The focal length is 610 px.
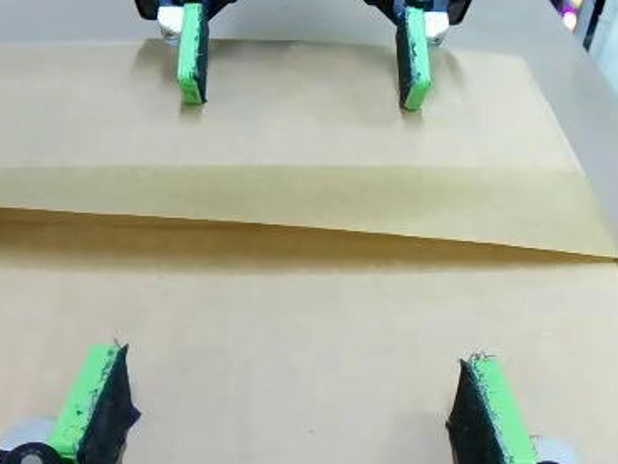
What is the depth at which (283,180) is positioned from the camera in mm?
212

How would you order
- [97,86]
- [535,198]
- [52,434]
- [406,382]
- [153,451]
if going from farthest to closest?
[97,86] > [535,198] > [406,382] > [153,451] > [52,434]

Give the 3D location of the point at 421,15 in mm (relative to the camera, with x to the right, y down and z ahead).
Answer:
(47, -88, 236)

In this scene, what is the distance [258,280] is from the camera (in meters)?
0.181

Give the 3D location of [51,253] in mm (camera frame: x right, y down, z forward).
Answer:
(-81, 7, 179)

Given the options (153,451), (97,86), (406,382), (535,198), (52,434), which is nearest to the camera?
(52,434)

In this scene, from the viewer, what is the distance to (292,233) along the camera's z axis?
196mm

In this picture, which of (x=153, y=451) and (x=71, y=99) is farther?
(x=71, y=99)

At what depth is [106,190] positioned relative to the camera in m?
0.202

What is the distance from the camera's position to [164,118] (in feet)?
0.771

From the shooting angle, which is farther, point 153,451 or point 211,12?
point 211,12

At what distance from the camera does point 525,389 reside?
15.5 centimetres

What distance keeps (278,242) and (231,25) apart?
1.197ft

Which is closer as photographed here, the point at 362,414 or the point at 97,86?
the point at 362,414

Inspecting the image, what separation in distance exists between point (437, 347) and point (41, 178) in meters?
0.148

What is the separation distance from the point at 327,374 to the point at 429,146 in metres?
0.111

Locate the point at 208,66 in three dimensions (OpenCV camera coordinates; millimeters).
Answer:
(-44, -74, 263)

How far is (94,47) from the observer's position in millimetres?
270

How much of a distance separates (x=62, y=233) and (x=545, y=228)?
16.4 centimetres

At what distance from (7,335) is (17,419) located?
0.028 meters

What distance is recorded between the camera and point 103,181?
205mm

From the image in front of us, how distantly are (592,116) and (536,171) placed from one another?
0.897ft

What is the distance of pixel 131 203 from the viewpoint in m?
0.197
